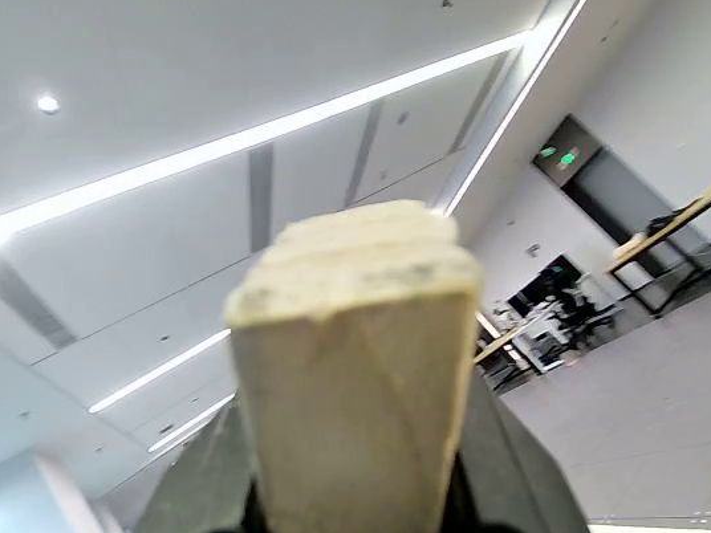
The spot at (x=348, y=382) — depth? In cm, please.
5.5
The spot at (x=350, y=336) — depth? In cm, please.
5.2
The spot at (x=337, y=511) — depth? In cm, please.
5.8
